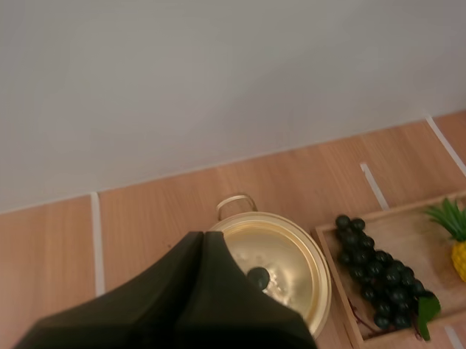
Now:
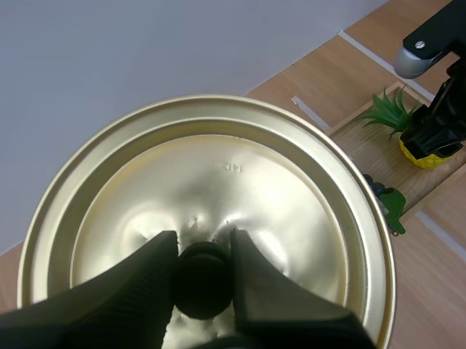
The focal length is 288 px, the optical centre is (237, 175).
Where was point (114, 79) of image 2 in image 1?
[223, 99]
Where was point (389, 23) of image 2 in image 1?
out of view
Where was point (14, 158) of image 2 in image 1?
[112, 133]
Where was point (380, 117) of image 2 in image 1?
[442, 219]
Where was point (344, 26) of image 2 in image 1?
[433, 113]
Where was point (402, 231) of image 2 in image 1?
[427, 337]
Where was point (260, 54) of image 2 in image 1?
[350, 115]
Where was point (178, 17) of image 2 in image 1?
[301, 67]
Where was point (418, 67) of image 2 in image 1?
out of view
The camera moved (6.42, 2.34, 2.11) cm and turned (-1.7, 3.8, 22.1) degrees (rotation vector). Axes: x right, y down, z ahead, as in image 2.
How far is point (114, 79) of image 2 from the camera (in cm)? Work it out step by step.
In image 1: (223, 99)
Lens distortion: small
Without the rotation = (223, 99) rotated by (1.7, -3.8, -22.1) degrees = (174, 104)
Parallax in x = 174 − 114 = 60 px
Pixels from centre = 174 − 237 = -63 px
Depth = (focal length × move right − pixels from centre × move ahead) ÷ parallax = (288 × 6.42 − (-63) × 2.11) ÷ 60 = (1848.96 − (-132.93)) ÷ 60 = 1981.89 ÷ 60 = 33.0 cm
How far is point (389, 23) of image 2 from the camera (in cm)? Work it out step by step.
In image 1: out of view, so can't triangulate
Depth by eye ≈ 53.1 cm
